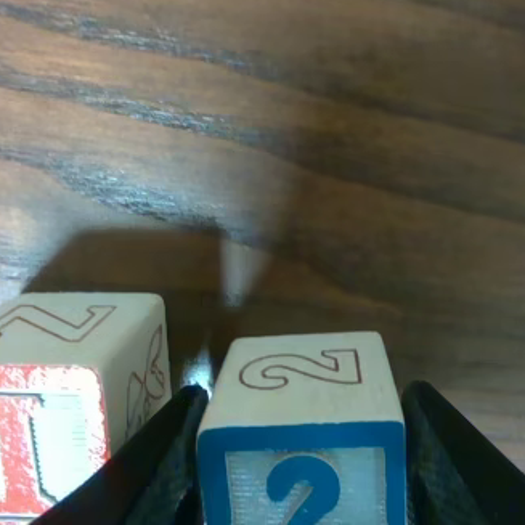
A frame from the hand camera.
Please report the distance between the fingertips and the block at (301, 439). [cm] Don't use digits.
Two centimetres.
